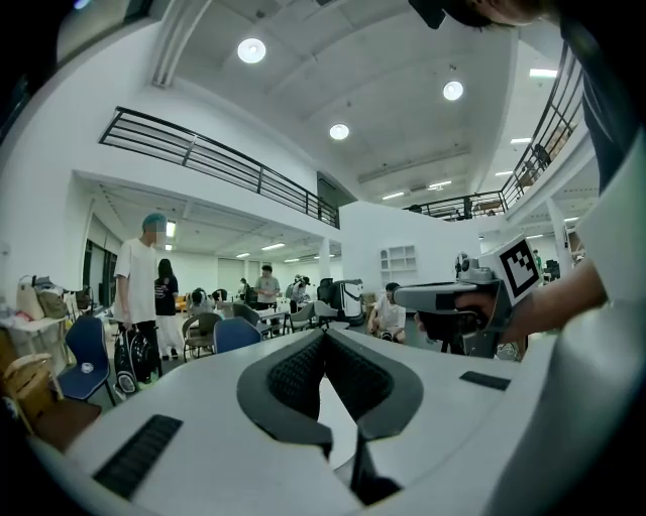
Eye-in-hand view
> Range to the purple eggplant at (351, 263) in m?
I can't see the purple eggplant here.
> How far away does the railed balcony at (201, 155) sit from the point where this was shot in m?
The camera is 2.13 metres from the railed balcony at (201, 155).
